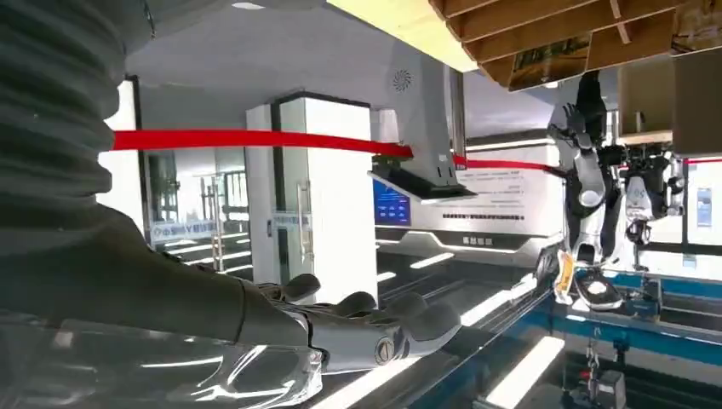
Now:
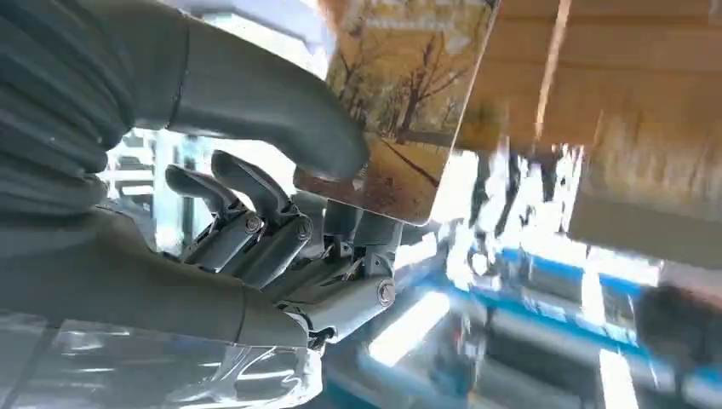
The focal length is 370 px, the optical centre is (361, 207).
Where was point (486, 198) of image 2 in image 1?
[583, 210]
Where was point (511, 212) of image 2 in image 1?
[616, 221]
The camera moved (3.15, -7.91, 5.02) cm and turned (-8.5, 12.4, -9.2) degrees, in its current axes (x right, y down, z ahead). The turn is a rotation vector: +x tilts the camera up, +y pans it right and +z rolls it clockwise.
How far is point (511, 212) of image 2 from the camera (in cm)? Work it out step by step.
Match in image 1: (616, 221)
Lens distortion: small
Without the rotation = (616, 221) rotated by (8.5, -12.4, 9.2) degrees = (511, 198)
Shift in y = 198 - 212 = -14 px
Pixels from centre = 198 - 207 = -9 px
Depth = (focal length · move down - pixels from centre · move ahead) / shift = (370 · (-7.91) - (-9) · 5.02) / (-14) = (-2926.7 - (-45.18)) / (-14) = -2881.52 / (-14) = 205.8 cm
